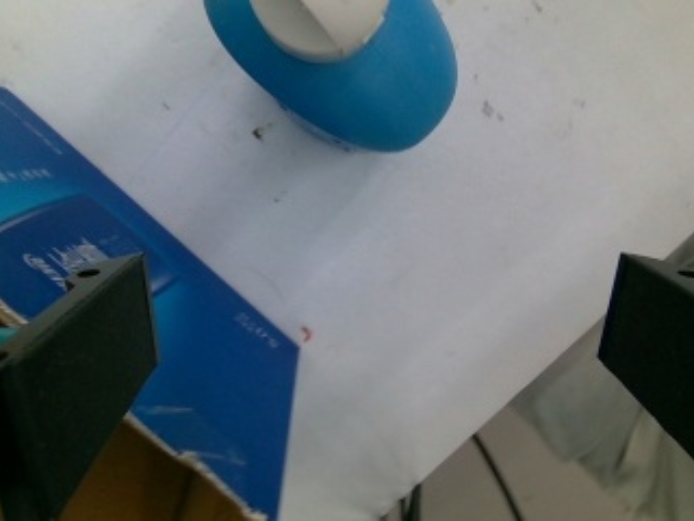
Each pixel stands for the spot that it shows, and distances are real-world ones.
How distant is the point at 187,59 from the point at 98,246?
0.132m

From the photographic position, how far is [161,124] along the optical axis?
0.286 m

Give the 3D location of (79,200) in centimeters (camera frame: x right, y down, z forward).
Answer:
(-13.6, -3.0, 23.5)

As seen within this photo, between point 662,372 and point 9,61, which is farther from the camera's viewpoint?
point 9,61

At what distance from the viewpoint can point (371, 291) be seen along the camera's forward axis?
31.7 centimetres

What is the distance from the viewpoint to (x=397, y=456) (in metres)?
0.348

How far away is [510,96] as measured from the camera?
0.294 metres

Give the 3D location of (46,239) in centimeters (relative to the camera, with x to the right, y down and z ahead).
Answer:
(-12.2, -0.8, 18.7)

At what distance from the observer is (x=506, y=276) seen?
32.0cm

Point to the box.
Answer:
(72, 263)

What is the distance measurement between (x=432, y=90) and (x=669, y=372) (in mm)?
96

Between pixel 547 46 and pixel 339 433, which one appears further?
pixel 339 433

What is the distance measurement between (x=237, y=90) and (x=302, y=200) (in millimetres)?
78

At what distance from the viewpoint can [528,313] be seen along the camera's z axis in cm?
32.8

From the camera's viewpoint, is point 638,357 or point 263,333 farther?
point 263,333

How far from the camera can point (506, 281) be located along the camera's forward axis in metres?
0.321

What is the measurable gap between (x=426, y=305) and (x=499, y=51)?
166 mm

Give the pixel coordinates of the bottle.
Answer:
[343, 66]

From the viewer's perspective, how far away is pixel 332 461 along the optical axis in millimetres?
345
